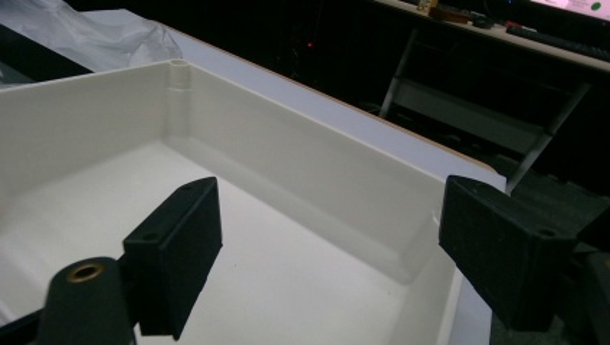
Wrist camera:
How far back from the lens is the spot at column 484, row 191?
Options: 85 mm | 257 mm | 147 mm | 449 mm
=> 85 mm
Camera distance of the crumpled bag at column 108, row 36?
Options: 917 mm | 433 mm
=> 433 mm
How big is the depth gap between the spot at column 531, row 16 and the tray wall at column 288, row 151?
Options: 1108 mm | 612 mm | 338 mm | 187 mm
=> 1108 mm
